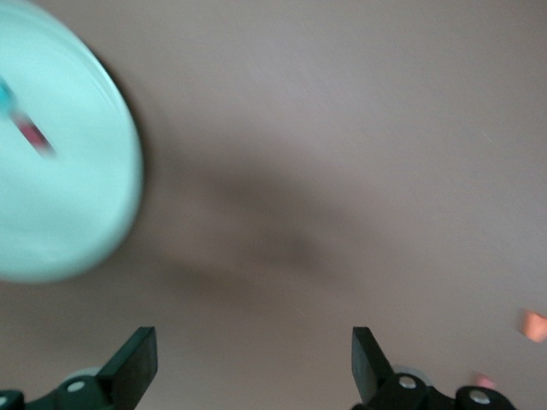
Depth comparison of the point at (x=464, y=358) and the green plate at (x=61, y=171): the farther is the point at (x=464, y=358).
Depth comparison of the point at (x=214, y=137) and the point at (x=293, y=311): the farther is the point at (x=293, y=311).
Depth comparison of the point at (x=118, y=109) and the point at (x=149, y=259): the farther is the point at (x=149, y=259).
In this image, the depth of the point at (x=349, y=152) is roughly 26.2 cm.
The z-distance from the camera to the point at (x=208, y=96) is 25.1 cm.
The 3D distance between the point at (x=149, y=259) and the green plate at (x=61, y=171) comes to 9.8 cm.
